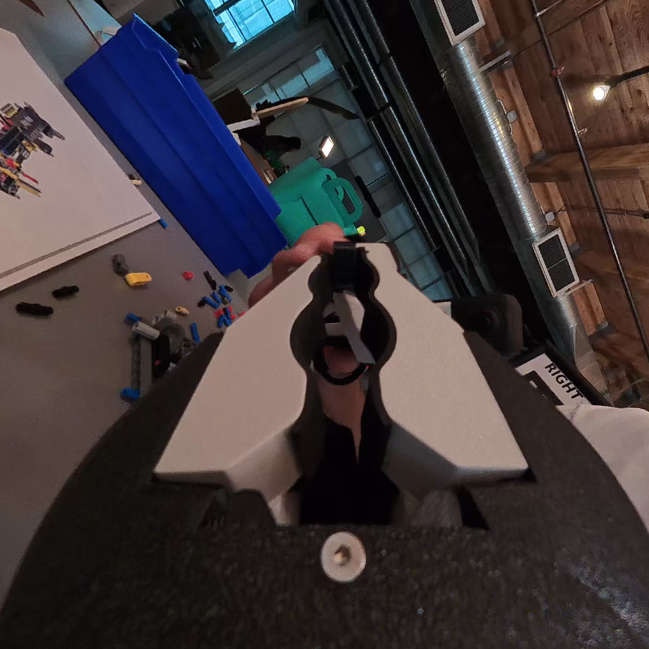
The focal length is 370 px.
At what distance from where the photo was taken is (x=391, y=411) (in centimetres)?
7.5

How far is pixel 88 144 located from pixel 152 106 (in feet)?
0.299

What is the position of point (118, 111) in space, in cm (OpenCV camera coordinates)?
(-22.3, -23.5, 40.5)

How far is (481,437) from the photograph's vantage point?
70 millimetres

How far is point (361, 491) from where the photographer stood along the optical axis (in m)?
0.230

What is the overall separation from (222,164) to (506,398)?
1.450ft

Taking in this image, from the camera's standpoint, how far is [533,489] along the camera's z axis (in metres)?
0.062

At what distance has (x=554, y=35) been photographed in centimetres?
292.1

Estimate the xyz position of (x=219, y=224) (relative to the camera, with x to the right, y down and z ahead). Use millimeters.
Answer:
(-132, -129, 475)

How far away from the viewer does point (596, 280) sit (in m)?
4.034

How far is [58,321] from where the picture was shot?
21.7 cm

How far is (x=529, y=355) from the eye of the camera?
0.820 m

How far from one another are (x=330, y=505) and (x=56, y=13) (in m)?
0.675

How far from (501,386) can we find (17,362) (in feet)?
0.681

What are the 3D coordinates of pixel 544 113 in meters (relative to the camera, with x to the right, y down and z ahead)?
(2.323, -2.229, 3.581)

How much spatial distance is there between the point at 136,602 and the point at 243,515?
0.052 feet

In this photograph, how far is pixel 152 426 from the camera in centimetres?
7.6

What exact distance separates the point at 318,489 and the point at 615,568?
0.677 ft
